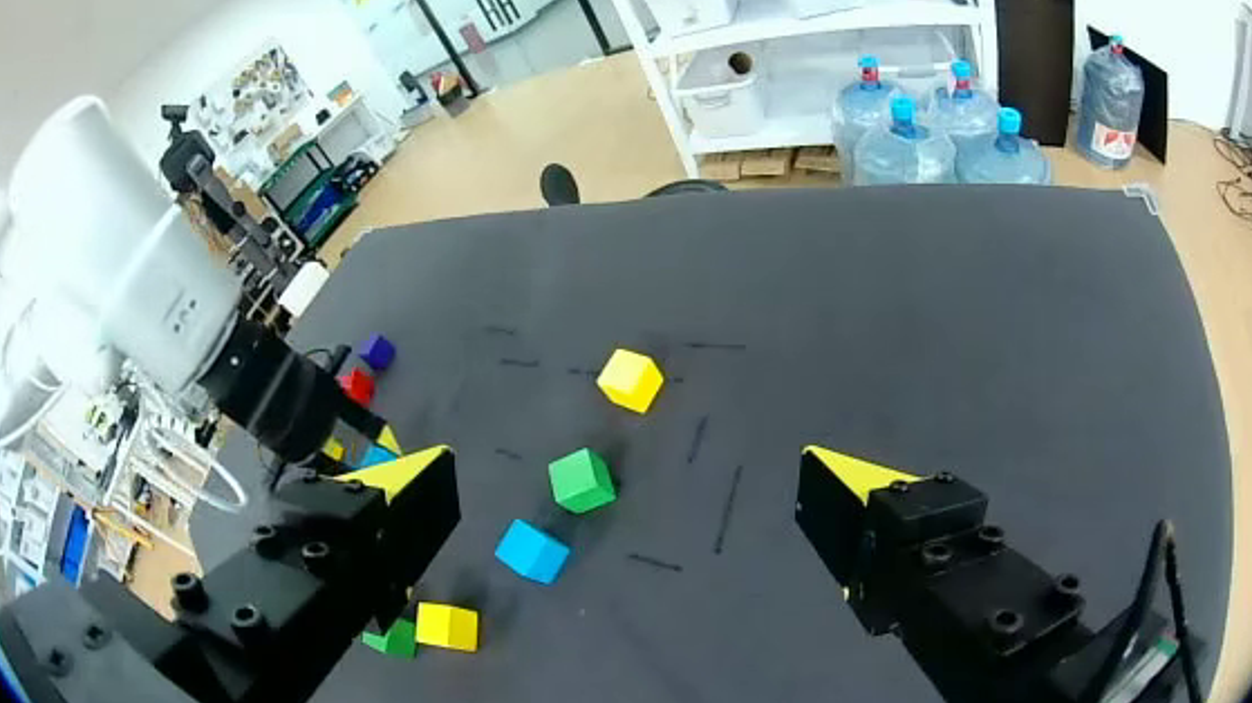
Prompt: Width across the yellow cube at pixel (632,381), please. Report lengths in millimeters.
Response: 41 mm, roughly.

